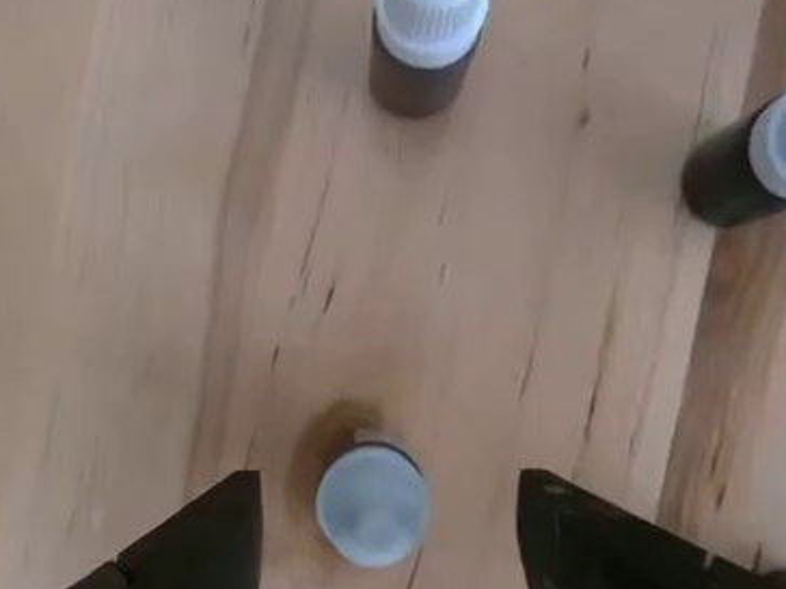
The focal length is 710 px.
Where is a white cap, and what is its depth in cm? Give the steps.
Location: (372, 505)
Opposite edges: (332, 461), (418, 547)
Size in pixels = √((418 - 332)² + (547 - 461)²) = 122 px
Actual size ≈ 1.9 cm
Depth = focal length × actual size / size in pixels = 710 × 1.9 / 122 = 11.1 cm
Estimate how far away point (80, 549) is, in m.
0.150
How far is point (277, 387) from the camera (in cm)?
14.5
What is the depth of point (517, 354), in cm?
14.3
